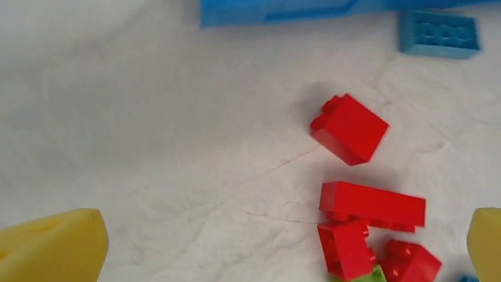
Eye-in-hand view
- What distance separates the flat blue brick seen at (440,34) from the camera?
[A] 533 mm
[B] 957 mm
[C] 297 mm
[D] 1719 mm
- C
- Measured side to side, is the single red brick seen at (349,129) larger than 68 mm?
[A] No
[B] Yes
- A
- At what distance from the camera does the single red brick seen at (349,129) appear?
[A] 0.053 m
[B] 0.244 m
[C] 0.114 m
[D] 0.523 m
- B
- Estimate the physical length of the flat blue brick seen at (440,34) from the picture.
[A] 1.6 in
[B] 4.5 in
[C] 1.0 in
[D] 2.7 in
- D
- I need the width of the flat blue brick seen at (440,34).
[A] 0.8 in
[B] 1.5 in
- B
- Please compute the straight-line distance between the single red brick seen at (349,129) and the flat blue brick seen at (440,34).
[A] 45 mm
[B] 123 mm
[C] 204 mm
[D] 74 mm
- B
